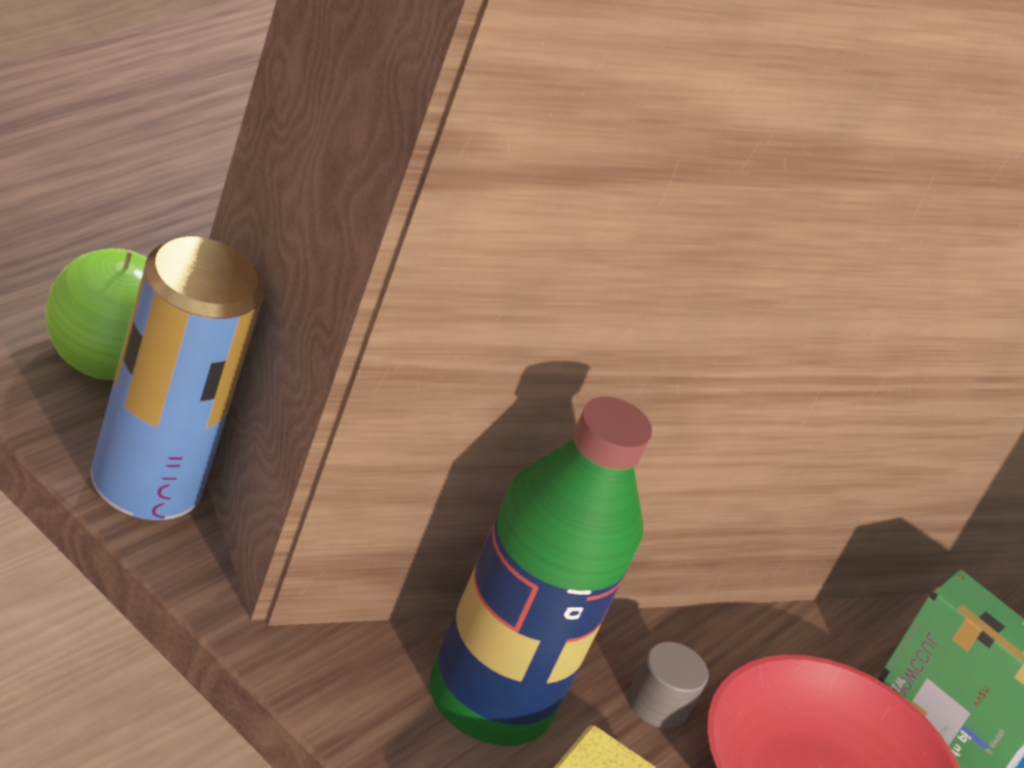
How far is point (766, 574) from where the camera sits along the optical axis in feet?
3.60

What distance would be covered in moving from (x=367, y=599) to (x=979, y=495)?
322mm

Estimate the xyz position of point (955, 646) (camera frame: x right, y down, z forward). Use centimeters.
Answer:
(20.8, 12.3, 103.3)

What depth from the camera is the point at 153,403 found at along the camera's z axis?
3.191 feet

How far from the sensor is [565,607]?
3.049ft

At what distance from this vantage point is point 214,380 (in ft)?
3.18

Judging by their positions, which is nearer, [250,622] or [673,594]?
[250,622]

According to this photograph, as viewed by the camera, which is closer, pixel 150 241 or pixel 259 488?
pixel 259 488

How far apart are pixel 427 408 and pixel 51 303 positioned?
0.761ft

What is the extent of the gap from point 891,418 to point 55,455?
0.40 metres

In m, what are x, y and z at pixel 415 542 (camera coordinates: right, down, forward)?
(-0.043, 0.071, 0.990)

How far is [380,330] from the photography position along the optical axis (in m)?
0.89

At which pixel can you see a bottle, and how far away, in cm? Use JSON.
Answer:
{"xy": [544, 580], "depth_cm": 92.1}

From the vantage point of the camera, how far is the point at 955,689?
104.2cm

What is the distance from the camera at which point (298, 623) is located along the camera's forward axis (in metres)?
1.00

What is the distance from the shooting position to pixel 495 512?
994mm

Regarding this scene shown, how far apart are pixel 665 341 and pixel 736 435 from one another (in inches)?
3.28
